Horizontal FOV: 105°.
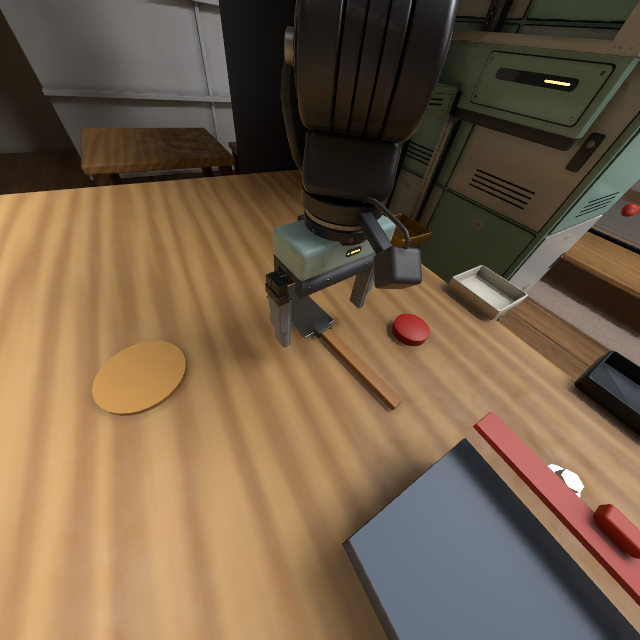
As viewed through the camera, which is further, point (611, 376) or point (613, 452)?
point (611, 376)

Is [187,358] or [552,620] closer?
[552,620]

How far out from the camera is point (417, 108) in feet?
0.435

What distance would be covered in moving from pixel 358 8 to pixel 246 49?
4.525 feet

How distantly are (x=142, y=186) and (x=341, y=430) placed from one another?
2.313ft

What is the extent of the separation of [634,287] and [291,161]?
6.985 feet

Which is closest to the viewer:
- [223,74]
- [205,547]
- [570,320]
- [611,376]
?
[205,547]

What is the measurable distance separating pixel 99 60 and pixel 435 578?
310.1 centimetres

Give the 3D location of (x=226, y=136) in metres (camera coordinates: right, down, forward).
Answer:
(-0.943, -1.851, 2.460)

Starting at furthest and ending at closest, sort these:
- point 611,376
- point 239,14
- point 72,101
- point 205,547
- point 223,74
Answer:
point 223,74 > point 72,101 > point 239,14 > point 611,376 > point 205,547

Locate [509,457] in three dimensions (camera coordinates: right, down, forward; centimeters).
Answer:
(14.2, 10.3, 18.3)

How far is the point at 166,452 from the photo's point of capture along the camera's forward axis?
23.1 centimetres

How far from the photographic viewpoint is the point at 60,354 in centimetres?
28.4

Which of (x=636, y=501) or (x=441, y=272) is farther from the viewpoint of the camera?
(x=441, y=272)

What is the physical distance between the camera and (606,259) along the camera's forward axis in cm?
168.3

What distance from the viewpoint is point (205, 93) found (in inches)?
85.48

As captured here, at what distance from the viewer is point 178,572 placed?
18.2cm

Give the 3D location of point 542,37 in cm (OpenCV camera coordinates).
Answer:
(37.5, -47.6, 41.1)

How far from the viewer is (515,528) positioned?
17.8cm

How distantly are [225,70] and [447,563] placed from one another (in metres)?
3.202

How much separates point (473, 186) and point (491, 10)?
1.005 ft

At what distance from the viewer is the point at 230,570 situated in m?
0.185

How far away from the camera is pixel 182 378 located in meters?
0.276
